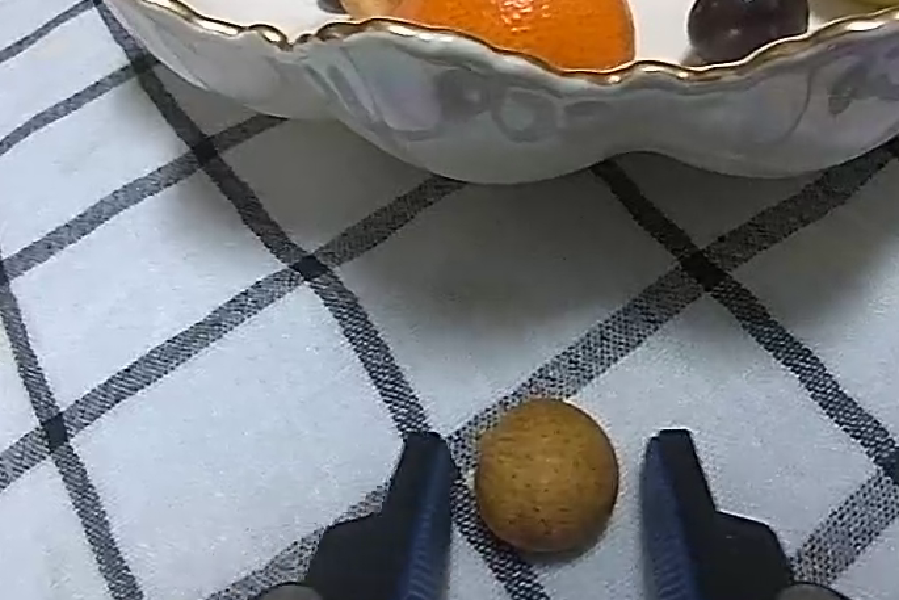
Q: Should a rope on the checked cloth at (32, 330) be pulled rightwards to centre it in the frame?
A: yes
Q: If the checked cloth at (32, 330) were pushed to the left in the image, would it end up nearer the photo's centre?
A: no
